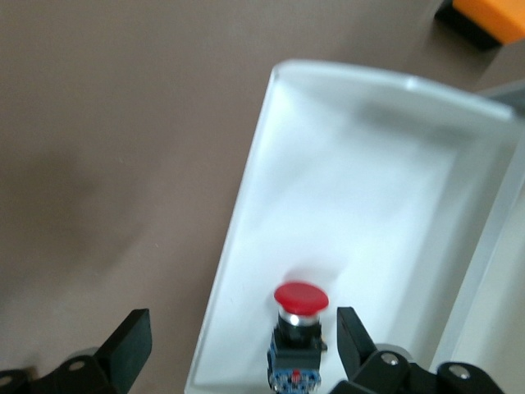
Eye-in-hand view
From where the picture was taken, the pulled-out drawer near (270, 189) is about 0.226 meters away.
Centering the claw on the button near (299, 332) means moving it 0.035 meters right and 0.038 meters down.
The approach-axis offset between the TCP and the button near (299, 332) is 0.048 meters.
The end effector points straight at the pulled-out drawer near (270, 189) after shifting 0.016 meters right and 0.059 meters up.
